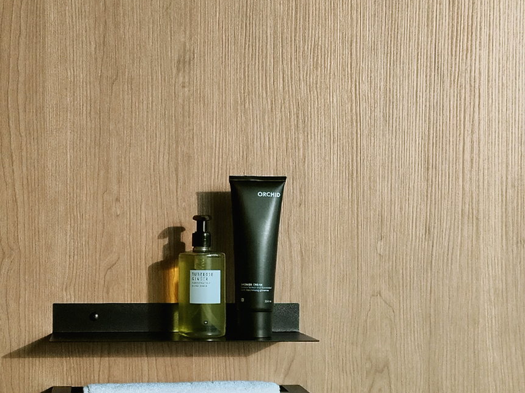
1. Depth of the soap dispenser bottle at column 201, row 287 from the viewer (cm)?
117.7 cm
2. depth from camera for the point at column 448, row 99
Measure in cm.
124.6 cm
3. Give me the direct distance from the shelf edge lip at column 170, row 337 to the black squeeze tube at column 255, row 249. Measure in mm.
149 mm
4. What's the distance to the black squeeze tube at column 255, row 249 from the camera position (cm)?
118.6 cm
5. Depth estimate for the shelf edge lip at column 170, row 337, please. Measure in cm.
121.3 cm
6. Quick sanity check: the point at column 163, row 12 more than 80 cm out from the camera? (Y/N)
Y
